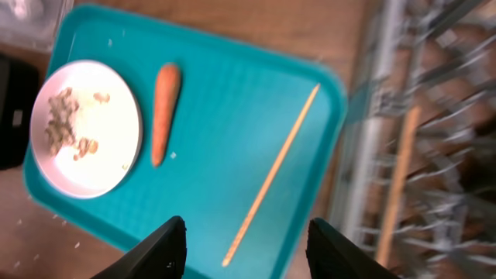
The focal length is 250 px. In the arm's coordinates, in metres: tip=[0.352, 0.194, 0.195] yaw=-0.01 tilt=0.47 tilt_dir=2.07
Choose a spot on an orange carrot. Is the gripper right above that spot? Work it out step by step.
Orange carrot: at (164, 112)
Where the gripper would land: (288, 165)
Gap right in the picture ≈ -0.150 m
Gap up in the picture ≈ 0.062 m
Picture right, in the arm's axes = (cos(yaw), sin(yaw)) = (cos(-0.01), sin(-0.01)) = (1.000, -0.010)
Picture up, in the arm's axes = (-sin(yaw), cos(yaw)) = (0.010, 1.000)
Move = gap right × picture right + gap up × picture up = -0.150 × (1.000, -0.010) + 0.062 × (0.010, 1.000) = (-0.149, 0.064) m
Target = tip + move = (0.352, 0.194) + (-0.149, 0.064) = (0.203, 0.258) m
Length of the move = √((-0.149)² + 0.064²) = 0.162 m
Lined up (within 0.02 m)? 0.162 ≥ 0.02, so no
